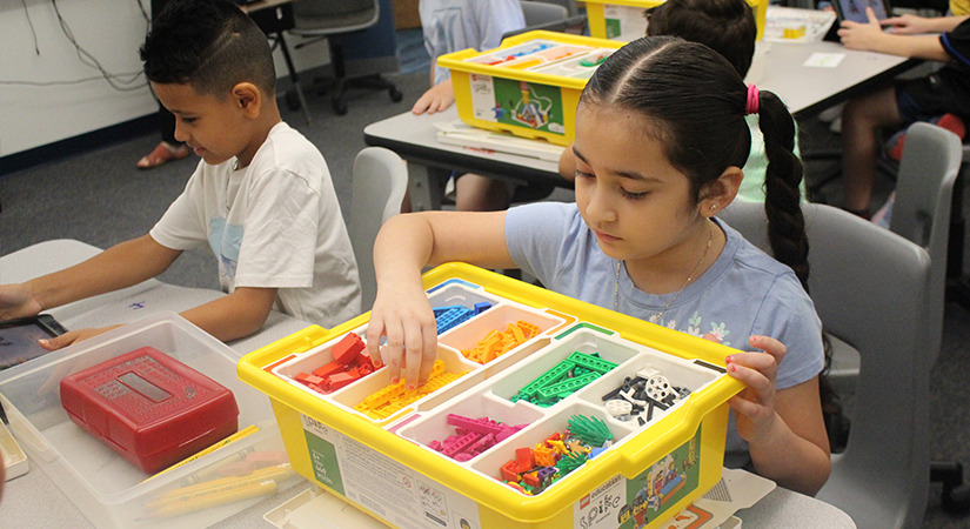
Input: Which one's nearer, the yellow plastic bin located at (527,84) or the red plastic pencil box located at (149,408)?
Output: the red plastic pencil box
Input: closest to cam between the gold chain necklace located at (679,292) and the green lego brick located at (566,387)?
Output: the green lego brick
